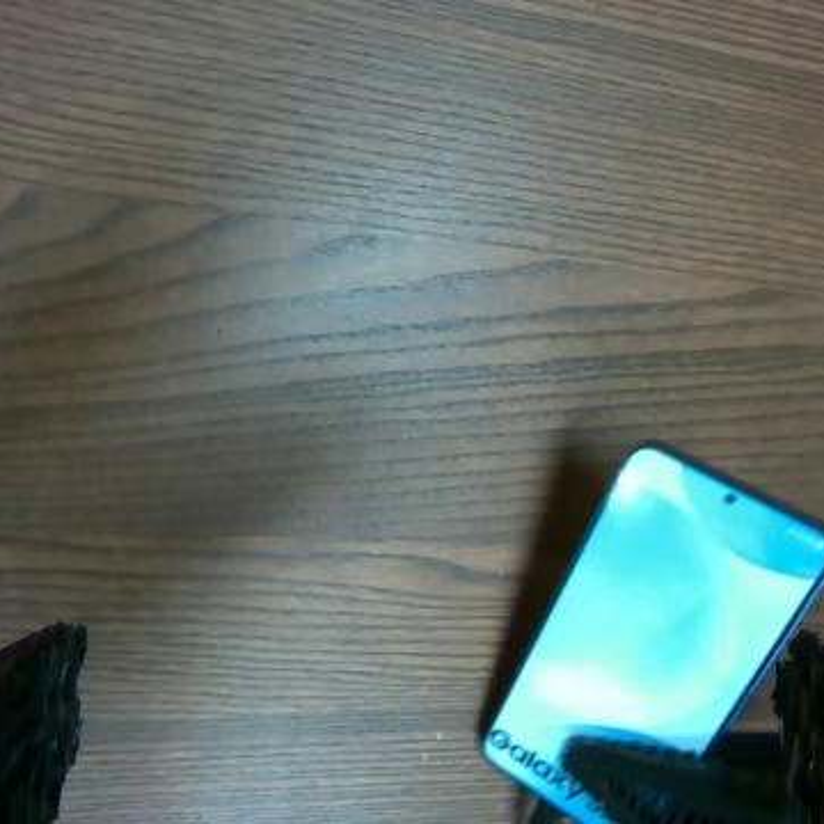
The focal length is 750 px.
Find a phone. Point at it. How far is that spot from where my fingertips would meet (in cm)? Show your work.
Where the fingertips would meet: at (431, 677), depth: about 9.5 cm
Phone: at (703, 564), depth: about 26.0 cm
Ahead = object depth - fingertip depth = 26.0 - 9.5 = 16.5 cm
Right of the fingertips: about 9.4 cm
Down from the fingertips: about 1.9 cm
Total distance = sqrt(ahead^2 + right^2 + down^2) = sqrt(16.5^2 + 9.4^2 + 1.9^2) = 19.1 cm
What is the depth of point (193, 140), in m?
0.259
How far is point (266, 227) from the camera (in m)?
0.270
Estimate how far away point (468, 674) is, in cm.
31.6
